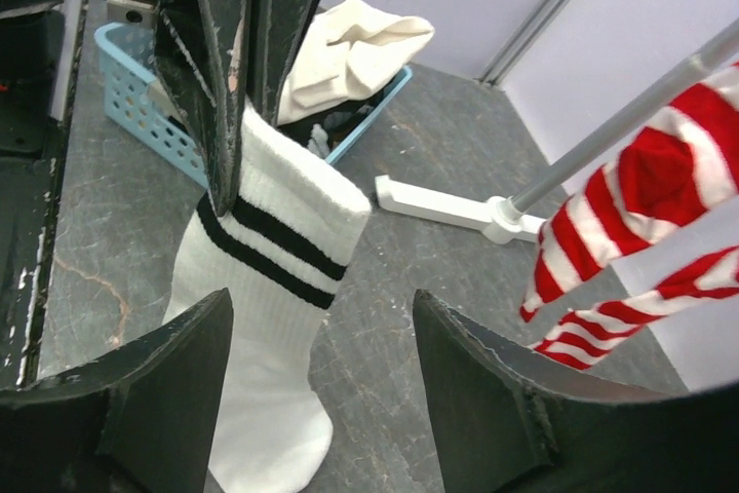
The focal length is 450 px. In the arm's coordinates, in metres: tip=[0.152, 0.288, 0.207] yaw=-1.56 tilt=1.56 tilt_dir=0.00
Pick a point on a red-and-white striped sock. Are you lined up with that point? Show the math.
Red-and-white striped sock: at (687, 166)
Spot straight below the gripper: (197, 442)
Error right in the image ≈ 0.192 m
Error up in the image ≈ 0.103 m
Image right, in the arm's axes = (cos(yaw), sin(yaw)) = (cos(-1.56), sin(-1.56)) = (0.011, -1.000)
Image up, in the arm's axes = (-sin(yaw), cos(yaw)) = (1.000, 0.011)
Move = error right * image right + error up * image up = 0.192 * (0.011, -1.000) + 0.103 * (1.000, 0.011) = (0.105, -0.191) m
Target = tip + move = (0.152, 0.288) + (0.105, -0.191) = (0.257, 0.097) m
Distance to move = sqrt(0.105^2 + (-0.191)^2) = 0.218 m
Lined up (within 0.02 m)? 0.218 >= 0.02, so no
